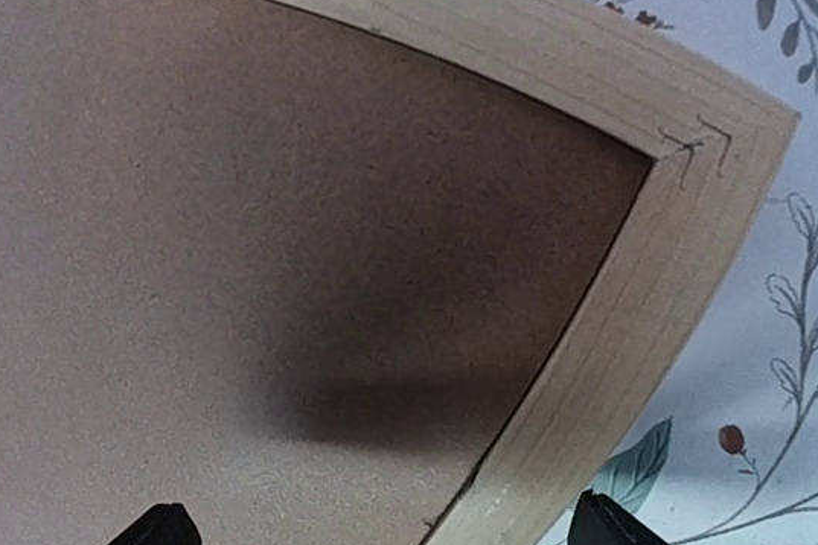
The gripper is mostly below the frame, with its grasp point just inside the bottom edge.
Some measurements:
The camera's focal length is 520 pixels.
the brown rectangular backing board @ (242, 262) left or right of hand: left
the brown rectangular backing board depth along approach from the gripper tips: 4.5 cm
